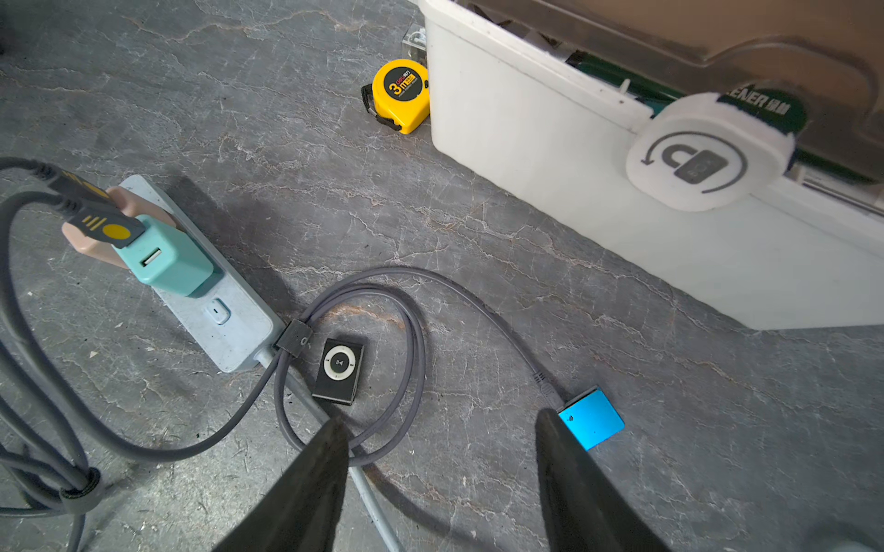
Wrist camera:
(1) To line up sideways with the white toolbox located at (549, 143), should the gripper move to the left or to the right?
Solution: Right
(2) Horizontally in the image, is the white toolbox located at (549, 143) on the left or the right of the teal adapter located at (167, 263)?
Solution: Right
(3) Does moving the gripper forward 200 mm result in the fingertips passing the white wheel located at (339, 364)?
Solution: Yes
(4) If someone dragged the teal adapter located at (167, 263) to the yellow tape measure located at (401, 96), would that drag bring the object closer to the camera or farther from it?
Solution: Farther
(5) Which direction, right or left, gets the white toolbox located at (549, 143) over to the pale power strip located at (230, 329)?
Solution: Left
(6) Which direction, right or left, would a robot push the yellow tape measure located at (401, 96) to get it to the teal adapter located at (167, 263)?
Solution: Left
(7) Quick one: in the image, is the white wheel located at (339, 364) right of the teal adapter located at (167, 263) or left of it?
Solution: Right
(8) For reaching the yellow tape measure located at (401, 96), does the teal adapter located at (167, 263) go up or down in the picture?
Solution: Up
